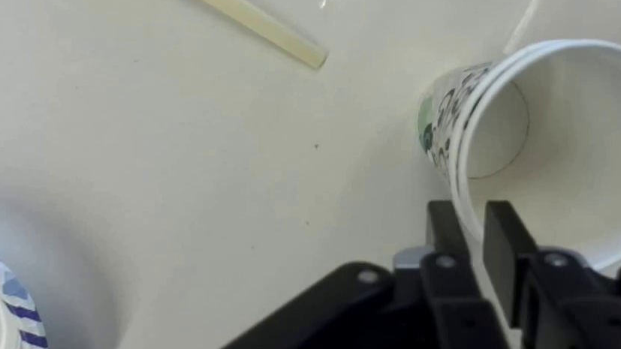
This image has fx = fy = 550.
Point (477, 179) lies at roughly 319 mm from the camera.
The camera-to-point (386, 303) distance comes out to 117 mm.
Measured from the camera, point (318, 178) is 316 mm away.
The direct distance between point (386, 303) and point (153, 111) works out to 218 mm.
